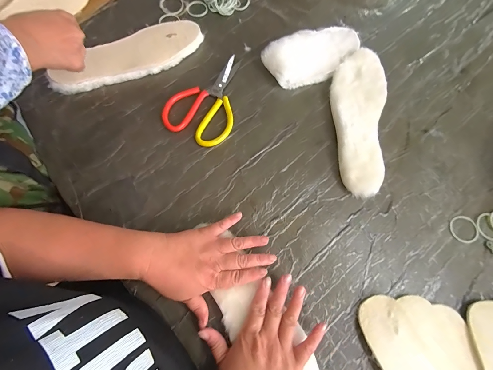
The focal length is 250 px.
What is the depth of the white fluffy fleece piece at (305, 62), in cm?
46.9
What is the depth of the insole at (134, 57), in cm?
47.2
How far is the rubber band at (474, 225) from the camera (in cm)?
39.0
